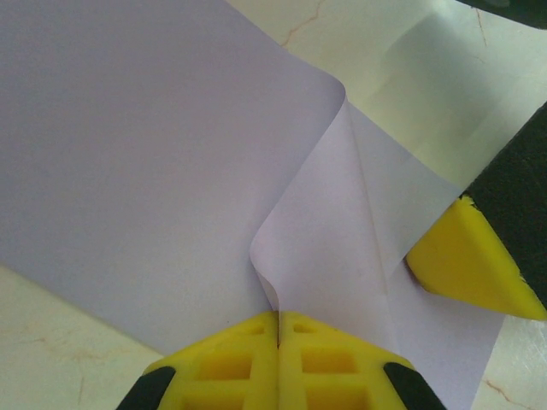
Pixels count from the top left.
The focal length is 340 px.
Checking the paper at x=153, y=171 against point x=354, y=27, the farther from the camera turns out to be point x=354, y=27.
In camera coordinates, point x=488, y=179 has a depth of 3in.
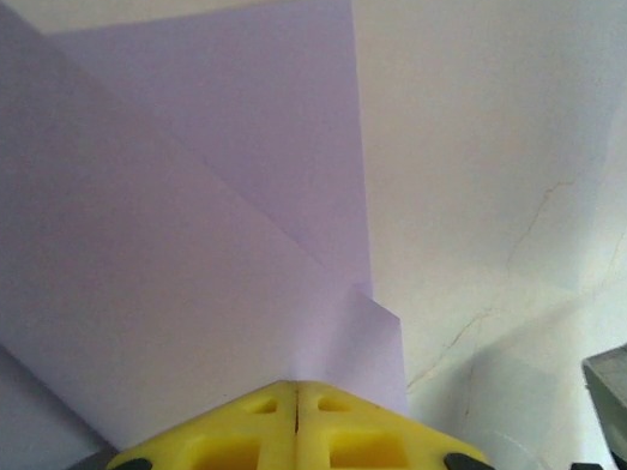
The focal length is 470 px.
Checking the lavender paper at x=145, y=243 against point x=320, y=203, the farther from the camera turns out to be point x=320, y=203.
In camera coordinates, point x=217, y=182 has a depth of 3in.
